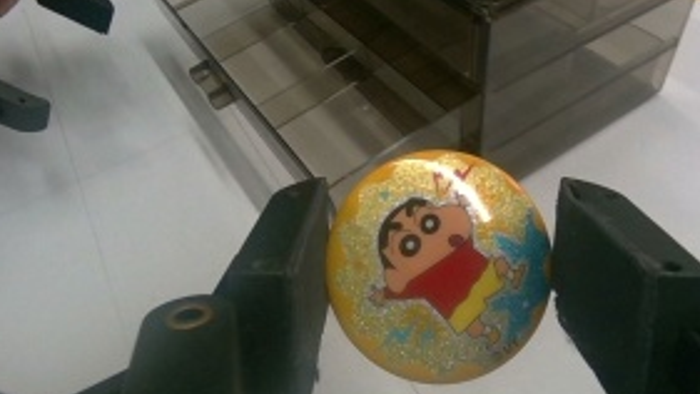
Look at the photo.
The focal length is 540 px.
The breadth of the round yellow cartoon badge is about 36 mm.
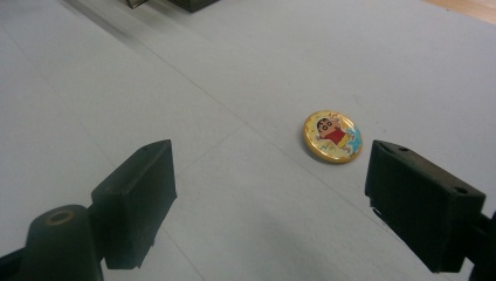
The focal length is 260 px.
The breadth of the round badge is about 44 mm.
